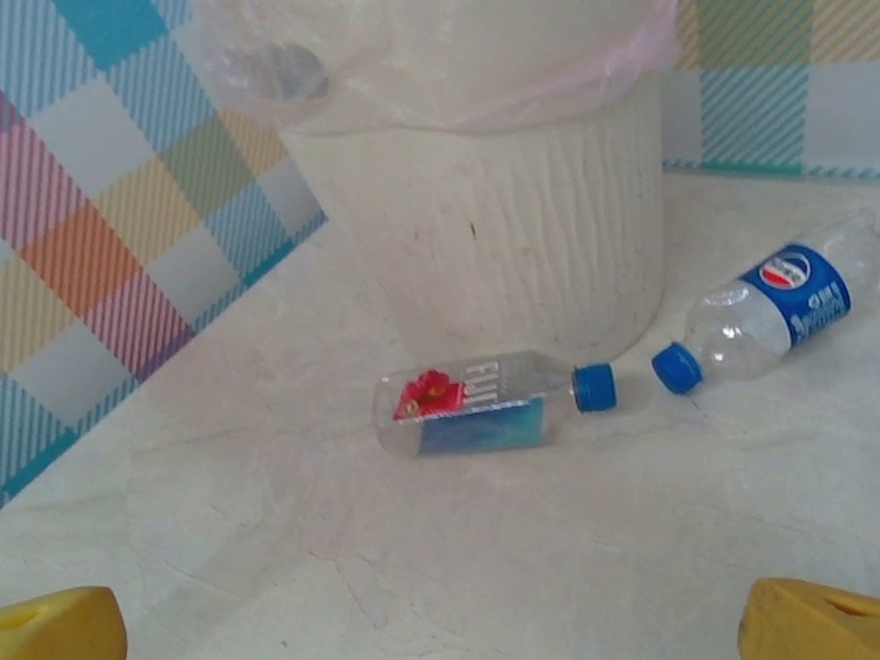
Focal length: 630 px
The lateral offset of the blue-labelled bottle at (779, 311) from the gripper fingertips is 0.21 m right.
The remaining forward travel before the fingers are even with the blue-labelled bottle at (779, 311) is 0.29 m.
